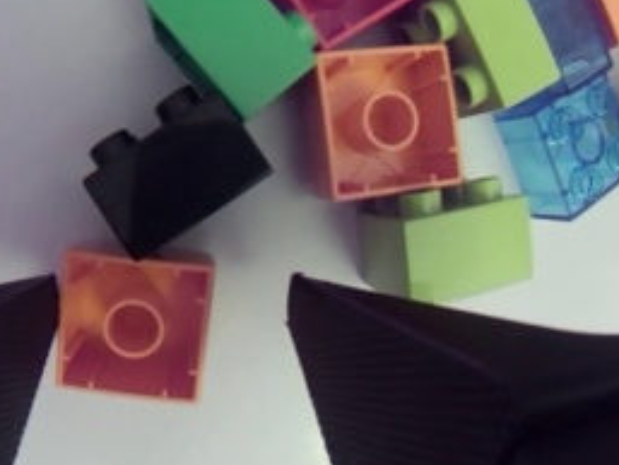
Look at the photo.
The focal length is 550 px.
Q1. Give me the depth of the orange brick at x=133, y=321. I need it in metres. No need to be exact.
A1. 0.11 m

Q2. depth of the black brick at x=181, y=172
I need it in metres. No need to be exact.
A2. 0.10 m

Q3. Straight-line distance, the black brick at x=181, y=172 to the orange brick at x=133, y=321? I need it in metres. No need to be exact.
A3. 0.04 m

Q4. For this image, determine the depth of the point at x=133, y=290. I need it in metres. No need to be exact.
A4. 0.11 m

